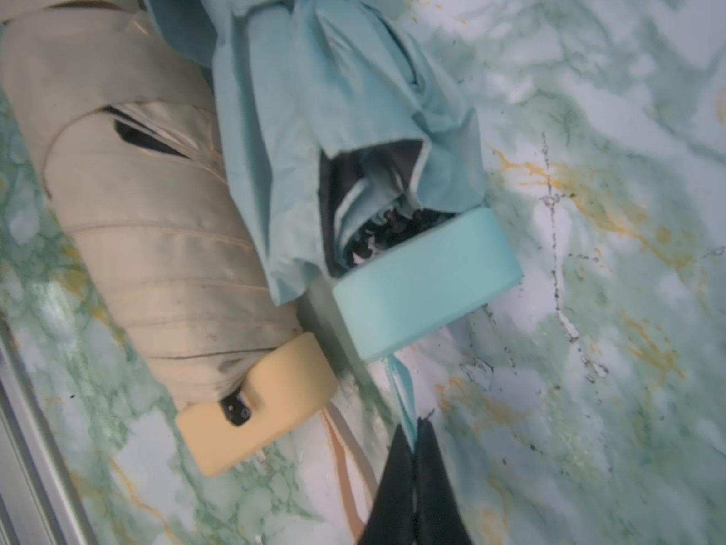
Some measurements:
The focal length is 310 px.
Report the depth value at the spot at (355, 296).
about 7.7 centimeters
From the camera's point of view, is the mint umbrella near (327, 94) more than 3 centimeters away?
yes
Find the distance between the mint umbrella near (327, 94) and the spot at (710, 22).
about 13.4 centimeters
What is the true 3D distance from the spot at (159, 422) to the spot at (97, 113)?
about 12.2 centimeters
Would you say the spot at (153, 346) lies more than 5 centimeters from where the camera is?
yes
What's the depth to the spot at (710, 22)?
about 8.7 centimeters
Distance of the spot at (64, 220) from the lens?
about 11.1 centimeters
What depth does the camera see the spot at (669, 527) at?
about 9.2 centimeters
